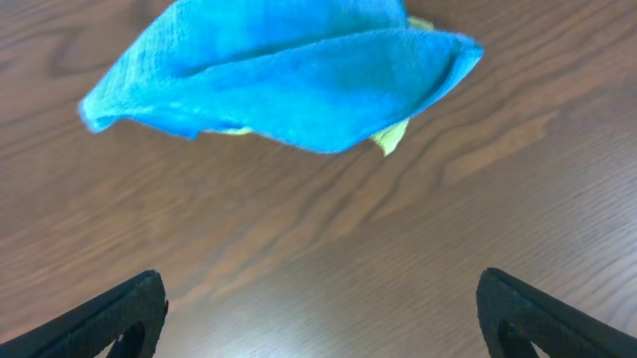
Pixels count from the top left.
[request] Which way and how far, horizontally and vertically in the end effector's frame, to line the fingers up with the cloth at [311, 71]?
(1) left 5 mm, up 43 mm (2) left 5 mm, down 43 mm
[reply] 1
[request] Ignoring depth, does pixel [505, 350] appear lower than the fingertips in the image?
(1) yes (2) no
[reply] 1
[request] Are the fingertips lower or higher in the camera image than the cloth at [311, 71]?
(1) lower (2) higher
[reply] 1
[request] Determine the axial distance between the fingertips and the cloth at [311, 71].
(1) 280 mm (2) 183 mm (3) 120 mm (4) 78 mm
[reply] 2
